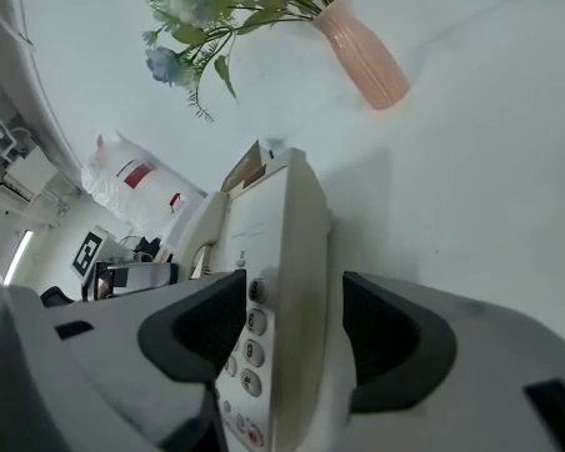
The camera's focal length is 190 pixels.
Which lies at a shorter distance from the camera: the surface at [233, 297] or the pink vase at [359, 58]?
the surface at [233, 297]

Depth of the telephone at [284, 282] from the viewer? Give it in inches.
about 4.0 inches

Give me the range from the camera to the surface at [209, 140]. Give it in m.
about 0.518 meters

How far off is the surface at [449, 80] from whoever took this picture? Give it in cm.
about 11.0 centimeters

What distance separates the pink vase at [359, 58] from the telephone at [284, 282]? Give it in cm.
about 21.3 centimeters

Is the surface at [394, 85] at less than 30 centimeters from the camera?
yes

